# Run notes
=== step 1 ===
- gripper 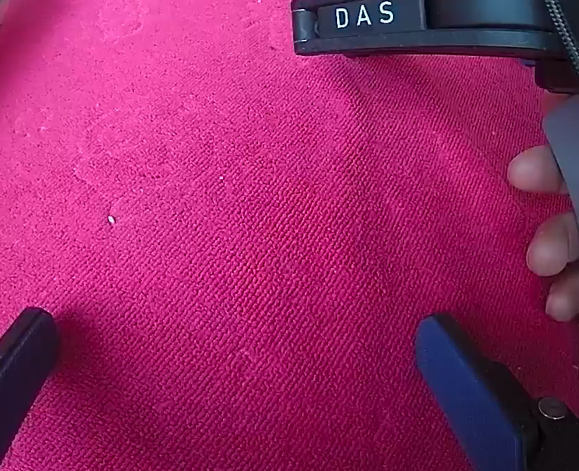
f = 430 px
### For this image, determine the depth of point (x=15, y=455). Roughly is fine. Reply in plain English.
Its depth is about 9 centimeters.

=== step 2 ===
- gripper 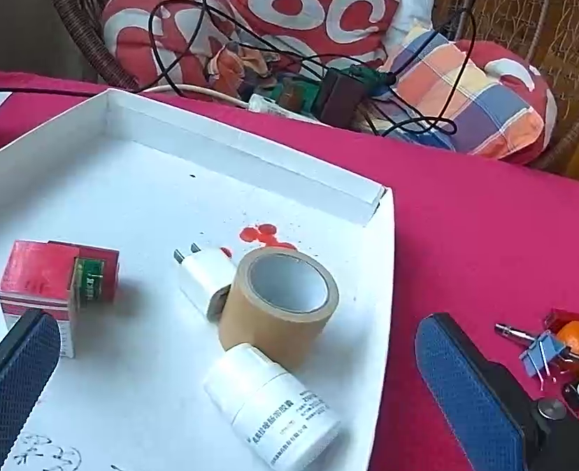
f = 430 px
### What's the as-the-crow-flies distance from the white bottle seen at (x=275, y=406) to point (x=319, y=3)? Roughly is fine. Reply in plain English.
They're about 82 centimeters apart.

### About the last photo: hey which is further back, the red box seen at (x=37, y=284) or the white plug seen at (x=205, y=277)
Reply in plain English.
That would be the white plug.

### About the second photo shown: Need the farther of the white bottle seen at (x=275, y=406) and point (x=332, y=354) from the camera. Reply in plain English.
Farther: point (x=332, y=354)

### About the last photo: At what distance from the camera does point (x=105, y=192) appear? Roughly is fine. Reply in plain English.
29 centimeters or so.

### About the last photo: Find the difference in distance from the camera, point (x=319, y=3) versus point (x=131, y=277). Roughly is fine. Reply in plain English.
Estimated 55 centimeters.

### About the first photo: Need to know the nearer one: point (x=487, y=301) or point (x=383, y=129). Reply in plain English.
Point (x=487, y=301) is in front.

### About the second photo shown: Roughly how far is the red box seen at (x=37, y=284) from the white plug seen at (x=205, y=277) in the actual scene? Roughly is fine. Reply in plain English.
They're about 9 centimeters apart.

